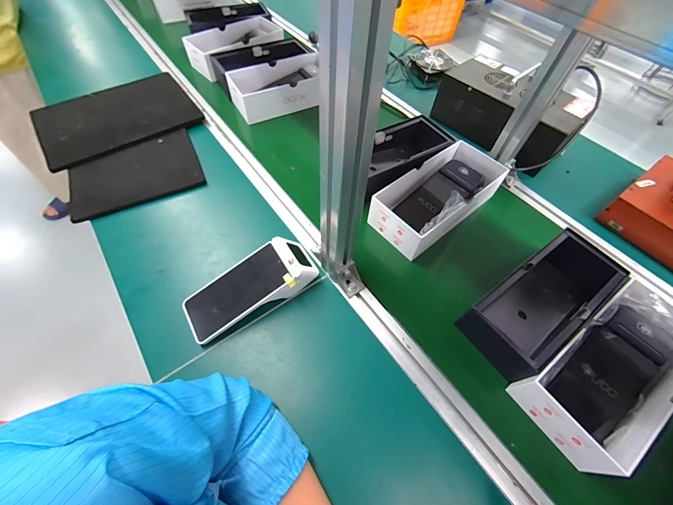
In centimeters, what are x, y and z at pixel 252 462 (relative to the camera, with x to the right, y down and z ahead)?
(-8.8, 22.0, 30.9)

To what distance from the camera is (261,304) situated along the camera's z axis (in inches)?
17.16

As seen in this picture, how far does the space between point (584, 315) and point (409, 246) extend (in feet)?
0.880

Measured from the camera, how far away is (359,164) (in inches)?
12.10

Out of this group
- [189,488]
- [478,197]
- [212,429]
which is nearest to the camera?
[189,488]

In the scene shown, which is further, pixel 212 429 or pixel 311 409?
pixel 311 409

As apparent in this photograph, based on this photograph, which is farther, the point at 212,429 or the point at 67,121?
the point at 67,121

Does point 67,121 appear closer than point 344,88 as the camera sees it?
No

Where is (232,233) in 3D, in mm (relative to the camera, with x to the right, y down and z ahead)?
(-197, -37, 559)

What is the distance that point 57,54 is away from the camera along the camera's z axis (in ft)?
3.272

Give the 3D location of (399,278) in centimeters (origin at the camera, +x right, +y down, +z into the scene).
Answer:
(11.4, 4.7, 53.2)

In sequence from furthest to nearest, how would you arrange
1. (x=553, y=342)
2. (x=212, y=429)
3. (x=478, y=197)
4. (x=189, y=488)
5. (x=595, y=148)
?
(x=595, y=148) → (x=478, y=197) → (x=553, y=342) → (x=212, y=429) → (x=189, y=488)

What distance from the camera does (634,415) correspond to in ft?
1.252

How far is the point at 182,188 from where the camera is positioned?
23.87 inches

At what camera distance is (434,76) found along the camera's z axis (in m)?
0.863

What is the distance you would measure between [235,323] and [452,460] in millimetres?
345

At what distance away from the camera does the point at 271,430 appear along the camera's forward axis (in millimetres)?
330

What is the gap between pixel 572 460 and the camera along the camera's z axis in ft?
1.229

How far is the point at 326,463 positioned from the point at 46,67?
1299mm

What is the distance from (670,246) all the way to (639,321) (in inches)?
8.17

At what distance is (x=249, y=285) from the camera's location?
0.450m

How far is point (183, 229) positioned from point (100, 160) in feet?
0.854

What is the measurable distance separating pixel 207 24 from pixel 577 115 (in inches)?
39.77
